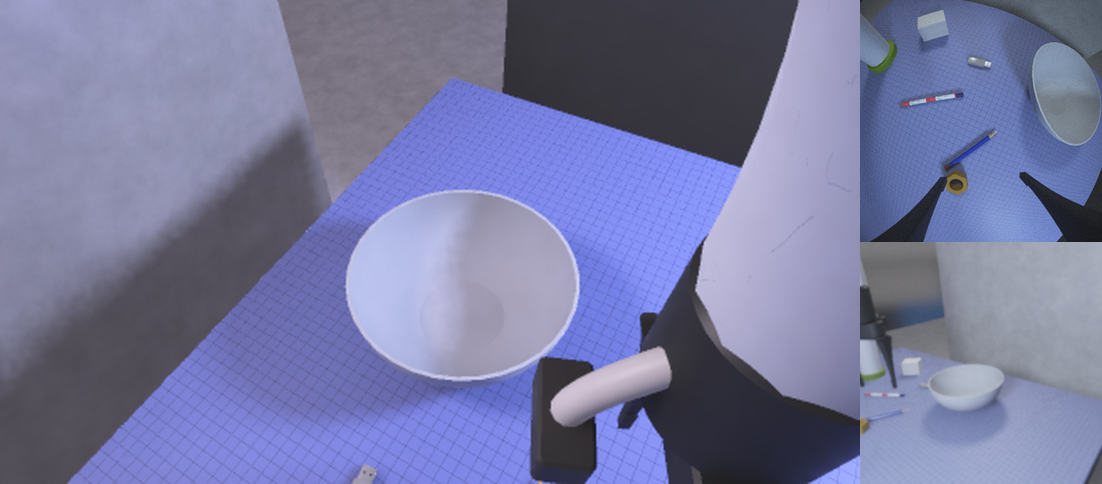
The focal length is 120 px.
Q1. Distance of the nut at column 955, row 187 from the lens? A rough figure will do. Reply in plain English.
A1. About 20 cm from the camera.

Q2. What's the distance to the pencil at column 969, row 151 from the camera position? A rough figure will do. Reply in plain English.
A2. 21 cm.

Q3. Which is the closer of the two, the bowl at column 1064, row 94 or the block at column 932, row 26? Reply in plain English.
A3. The block is in front.

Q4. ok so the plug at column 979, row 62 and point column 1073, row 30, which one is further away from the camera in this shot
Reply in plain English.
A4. The farther one is point column 1073, row 30.

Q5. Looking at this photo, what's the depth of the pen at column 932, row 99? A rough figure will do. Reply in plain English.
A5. That's 20 cm.

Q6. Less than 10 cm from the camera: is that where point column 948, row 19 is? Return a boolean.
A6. false

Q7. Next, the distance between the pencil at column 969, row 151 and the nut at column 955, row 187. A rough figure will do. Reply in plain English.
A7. Around 8 cm.

